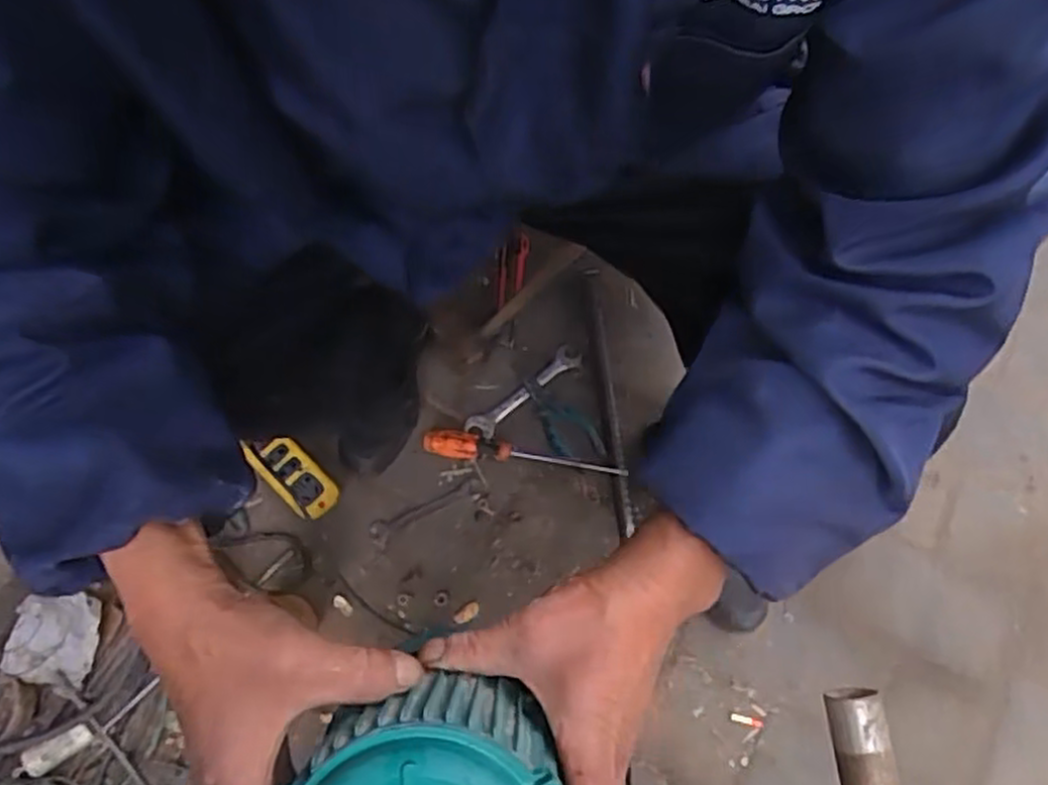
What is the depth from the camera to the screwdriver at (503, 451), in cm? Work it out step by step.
Opposite edges: (422, 439), (628, 473)
Actual span parallel to the image plane ≈ 26.0 cm
Span in pixels = √((628 − 422)² + (473 − 439)²) = 209 px
Focal length ≈ 740 px
Distance from the camera = focal length × actual span ÷ span in pixels = 740 × 26.0 ÷ 209 = 92.1 cm
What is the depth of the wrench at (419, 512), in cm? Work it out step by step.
Opposite edges: (371, 539), (473, 474)
Actual span parallel to the image plane ≈ 15.0 cm
Span in pixels = √((473 − 371)² + (539 − 474)²) = 121 px
Distance from the camera = focal length × actual span ÷ span in pixels = 740 × 15.0 ÷ 121 = 91.7 cm
